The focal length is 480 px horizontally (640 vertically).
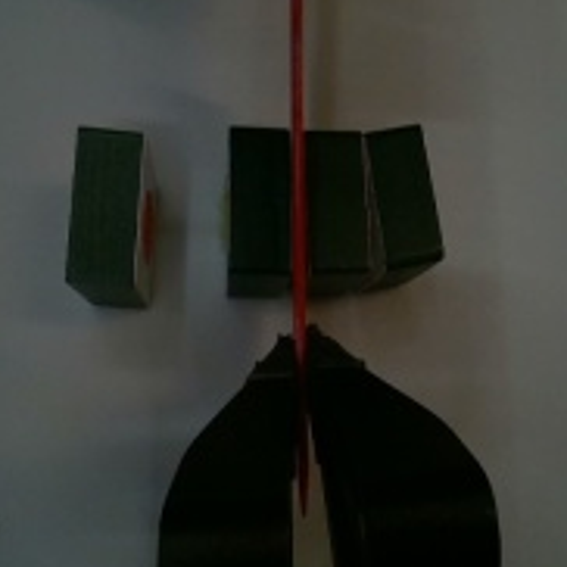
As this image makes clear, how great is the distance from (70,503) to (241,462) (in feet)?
0.310

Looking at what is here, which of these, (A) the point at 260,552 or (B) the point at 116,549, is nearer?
(A) the point at 260,552

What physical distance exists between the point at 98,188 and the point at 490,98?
14.6 centimetres

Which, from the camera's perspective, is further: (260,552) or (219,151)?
(219,151)

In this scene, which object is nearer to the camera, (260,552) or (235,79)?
(260,552)

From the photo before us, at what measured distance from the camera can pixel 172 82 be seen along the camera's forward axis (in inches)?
6.63

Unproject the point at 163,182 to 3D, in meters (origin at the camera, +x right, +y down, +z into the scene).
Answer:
(-0.041, -0.026, 0.164)

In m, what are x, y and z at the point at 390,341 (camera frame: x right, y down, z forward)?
(0.038, 0.015, 0.169)

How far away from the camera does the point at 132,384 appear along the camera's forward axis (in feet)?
0.510

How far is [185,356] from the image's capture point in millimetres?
159

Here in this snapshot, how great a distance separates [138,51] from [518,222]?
0.483 ft

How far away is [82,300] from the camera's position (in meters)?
0.156

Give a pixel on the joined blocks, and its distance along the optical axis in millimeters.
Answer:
(334, 210), 135 millimeters

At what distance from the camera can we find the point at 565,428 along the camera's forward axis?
0.576 feet

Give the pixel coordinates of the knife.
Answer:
[297, 79]

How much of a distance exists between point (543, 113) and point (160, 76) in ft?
0.482

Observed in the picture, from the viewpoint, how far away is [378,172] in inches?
5.42

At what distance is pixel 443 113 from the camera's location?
18.2 centimetres

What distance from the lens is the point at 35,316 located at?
0.154 meters
